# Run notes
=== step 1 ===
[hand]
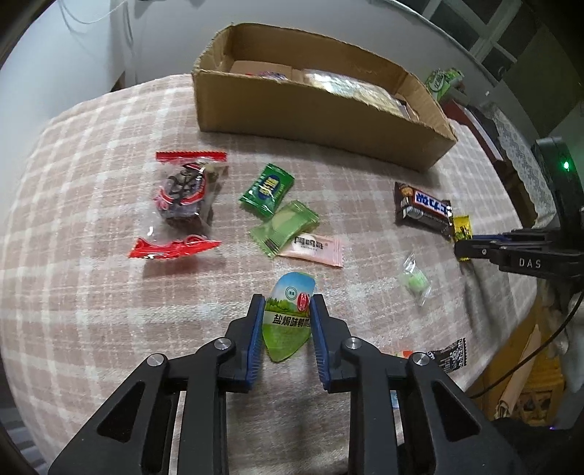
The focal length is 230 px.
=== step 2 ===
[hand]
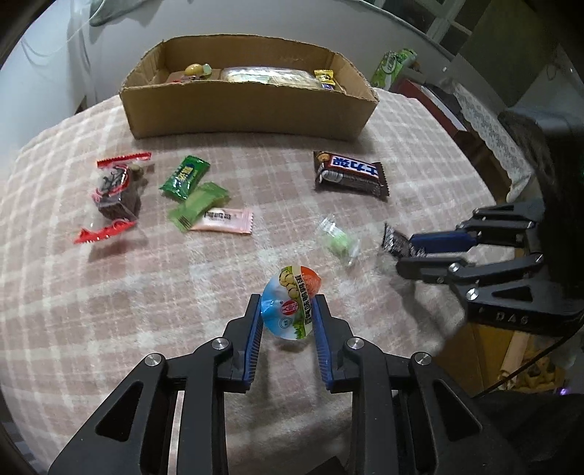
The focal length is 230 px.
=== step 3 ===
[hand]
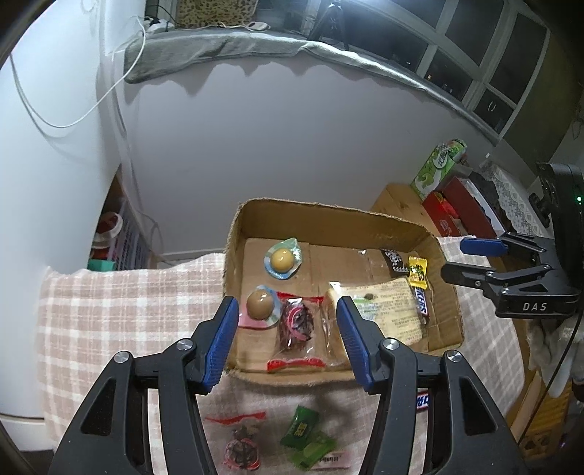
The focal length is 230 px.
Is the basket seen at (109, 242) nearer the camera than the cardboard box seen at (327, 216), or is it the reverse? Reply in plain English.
Looks like the cardboard box.
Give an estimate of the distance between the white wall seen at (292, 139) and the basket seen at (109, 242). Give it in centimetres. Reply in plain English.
Roughly 57.9 centimeters in a straight line.
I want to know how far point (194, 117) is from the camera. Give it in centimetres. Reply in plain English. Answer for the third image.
45.3 centimeters or so.
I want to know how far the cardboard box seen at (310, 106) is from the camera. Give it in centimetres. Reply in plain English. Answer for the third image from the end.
Looks like 14.6 centimeters.
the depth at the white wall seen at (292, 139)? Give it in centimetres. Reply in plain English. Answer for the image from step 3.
The depth is 58.2 centimeters.
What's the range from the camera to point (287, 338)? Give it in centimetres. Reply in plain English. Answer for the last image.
I'd say 18.0 centimeters.
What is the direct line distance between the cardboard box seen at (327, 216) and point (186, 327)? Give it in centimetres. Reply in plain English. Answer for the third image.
Estimated: 19.1 centimeters.
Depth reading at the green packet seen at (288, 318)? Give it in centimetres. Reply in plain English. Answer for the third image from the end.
Around 11.4 centimeters.
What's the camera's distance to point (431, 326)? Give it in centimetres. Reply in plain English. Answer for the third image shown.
It's about 23.4 centimeters away.
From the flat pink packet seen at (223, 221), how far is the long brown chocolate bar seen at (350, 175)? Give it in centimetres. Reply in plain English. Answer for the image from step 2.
My estimate is 11.4 centimeters.
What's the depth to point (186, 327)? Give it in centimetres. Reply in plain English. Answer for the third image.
Close to 19.6 centimeters.
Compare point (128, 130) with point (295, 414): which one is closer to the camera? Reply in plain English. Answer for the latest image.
Closer: point (295, 414)
